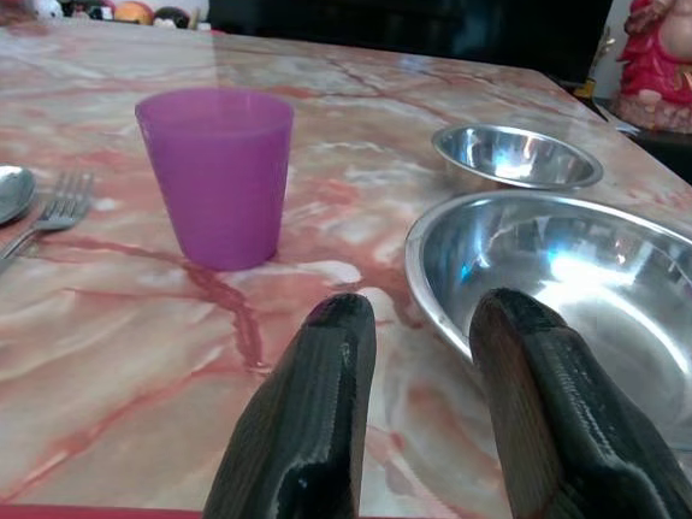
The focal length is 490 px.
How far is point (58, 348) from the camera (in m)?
0.212
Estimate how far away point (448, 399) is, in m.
0.211
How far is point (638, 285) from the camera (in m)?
0.256
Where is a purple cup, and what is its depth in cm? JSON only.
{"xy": [231, 175], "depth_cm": 22.7}
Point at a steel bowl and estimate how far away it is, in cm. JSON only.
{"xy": [488, 157], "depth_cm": 38.5}
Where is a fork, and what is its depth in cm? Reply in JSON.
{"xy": [65, 208], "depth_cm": 30.1}
